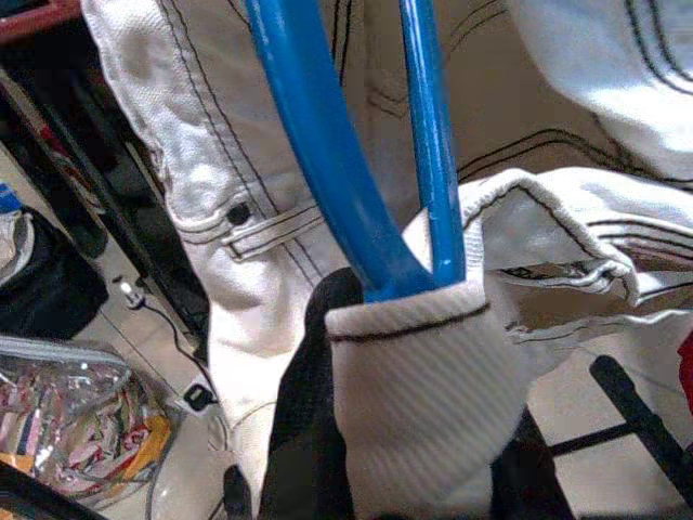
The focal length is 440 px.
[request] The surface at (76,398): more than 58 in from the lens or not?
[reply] No.
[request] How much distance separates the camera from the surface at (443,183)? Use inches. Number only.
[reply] 2.5
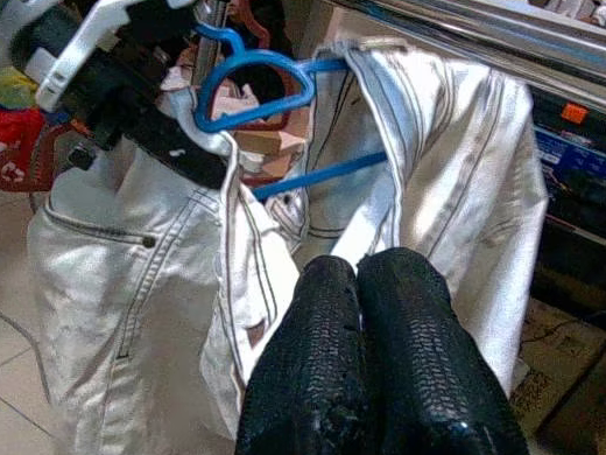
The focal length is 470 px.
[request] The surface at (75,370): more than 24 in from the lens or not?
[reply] No.
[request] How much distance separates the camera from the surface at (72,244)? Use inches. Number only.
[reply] 14.1
